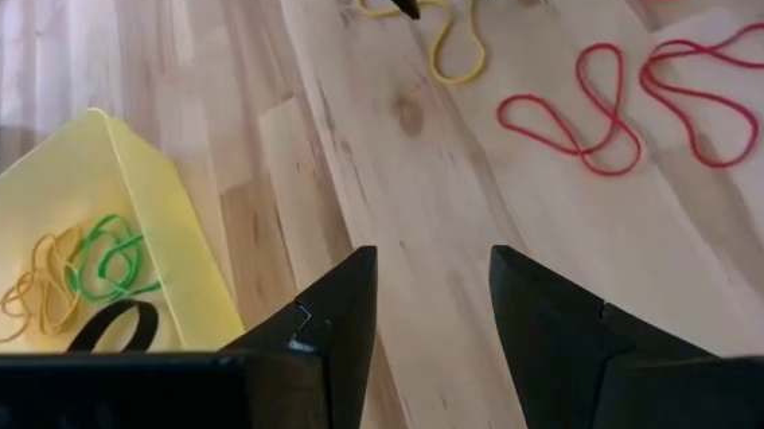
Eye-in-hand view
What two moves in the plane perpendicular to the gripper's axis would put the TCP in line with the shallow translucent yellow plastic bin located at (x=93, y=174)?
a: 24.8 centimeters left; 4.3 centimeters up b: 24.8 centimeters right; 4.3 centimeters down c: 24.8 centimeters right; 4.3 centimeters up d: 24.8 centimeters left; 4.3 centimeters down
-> d
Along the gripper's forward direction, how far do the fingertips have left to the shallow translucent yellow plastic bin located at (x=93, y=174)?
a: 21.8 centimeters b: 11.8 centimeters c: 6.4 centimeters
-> a
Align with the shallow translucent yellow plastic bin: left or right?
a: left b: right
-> a
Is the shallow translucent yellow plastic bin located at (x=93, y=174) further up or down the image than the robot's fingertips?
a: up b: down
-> a
